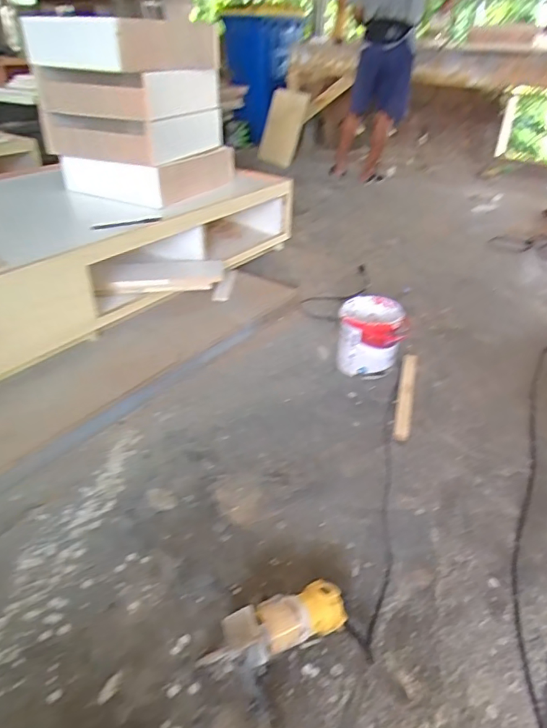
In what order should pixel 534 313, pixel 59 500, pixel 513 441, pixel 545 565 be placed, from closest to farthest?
1. pixel 545 565
2. pixel 59 500
3. pixel 513 441
4. pixel 534 313

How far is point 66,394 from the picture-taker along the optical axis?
132.0 cm

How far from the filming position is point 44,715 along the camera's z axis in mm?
727

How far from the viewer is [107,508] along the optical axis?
1041mm

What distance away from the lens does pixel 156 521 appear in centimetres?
101.6

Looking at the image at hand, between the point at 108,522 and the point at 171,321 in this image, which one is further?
the point at 171,321

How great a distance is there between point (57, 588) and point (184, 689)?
0.301 metres

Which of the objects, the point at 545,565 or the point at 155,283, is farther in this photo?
the point at 155,283

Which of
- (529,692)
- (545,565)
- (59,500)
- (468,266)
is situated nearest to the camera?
(529,692)

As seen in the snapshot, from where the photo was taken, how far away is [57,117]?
164.7 cm

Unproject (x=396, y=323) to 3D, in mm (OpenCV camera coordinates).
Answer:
(343, -113, 1366)

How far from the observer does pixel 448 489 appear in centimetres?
109.5

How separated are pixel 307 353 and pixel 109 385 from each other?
0.601m

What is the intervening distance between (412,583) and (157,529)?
20.07 inches

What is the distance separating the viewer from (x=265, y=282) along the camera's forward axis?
1.862m

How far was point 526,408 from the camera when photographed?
1.334 metres

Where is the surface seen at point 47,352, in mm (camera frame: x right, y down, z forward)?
(-621, -32, 1345)

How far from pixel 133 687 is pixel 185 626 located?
0.118 metres

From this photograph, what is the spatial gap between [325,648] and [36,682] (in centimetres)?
46.0

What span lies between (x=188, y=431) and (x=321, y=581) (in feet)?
1.782

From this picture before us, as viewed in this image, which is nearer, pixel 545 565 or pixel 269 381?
pixel 545 565

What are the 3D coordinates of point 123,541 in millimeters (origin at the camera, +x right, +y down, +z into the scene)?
(-300, 355, 976)

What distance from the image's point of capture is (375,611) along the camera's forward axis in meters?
0.868
